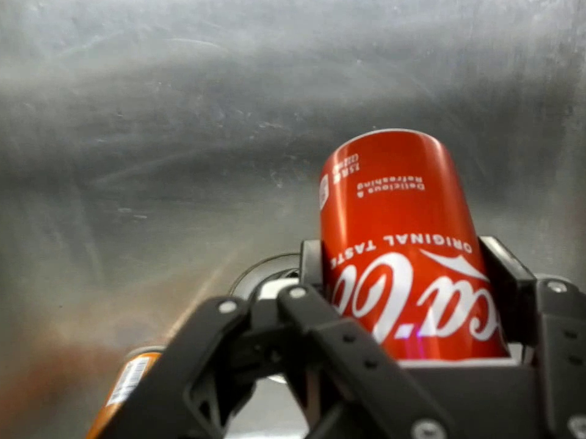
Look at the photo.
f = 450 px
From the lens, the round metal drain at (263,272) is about twenty-nine centimetres away.
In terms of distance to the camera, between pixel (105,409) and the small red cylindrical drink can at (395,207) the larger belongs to pixel (105,409).
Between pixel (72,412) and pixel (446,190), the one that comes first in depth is pixel (446,190).
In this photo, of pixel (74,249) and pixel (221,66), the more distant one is pixel (74,249).
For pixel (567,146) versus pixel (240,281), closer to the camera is pixel (567,146).
